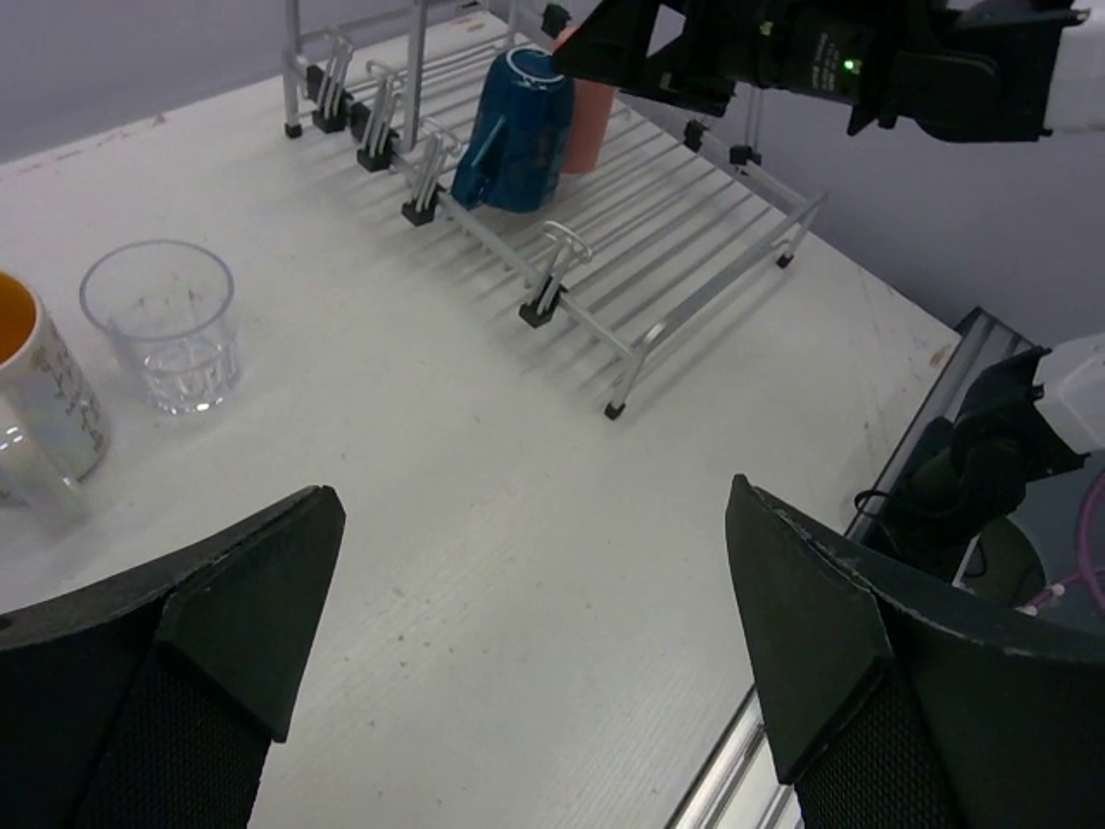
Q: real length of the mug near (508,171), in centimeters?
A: It measures roughly 12.3 cm.
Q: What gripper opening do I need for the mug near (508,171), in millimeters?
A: Best guess: 73 mm.
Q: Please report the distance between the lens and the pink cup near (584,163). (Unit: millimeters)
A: Close to 621 mm.
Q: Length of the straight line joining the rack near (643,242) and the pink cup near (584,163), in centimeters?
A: Around 9.2 cm, point to point.
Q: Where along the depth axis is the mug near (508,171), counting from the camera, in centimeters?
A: Maybe 54.2 cm.
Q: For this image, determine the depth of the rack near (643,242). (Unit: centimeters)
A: The rack near (643,242) sits about 64.7 cm away.
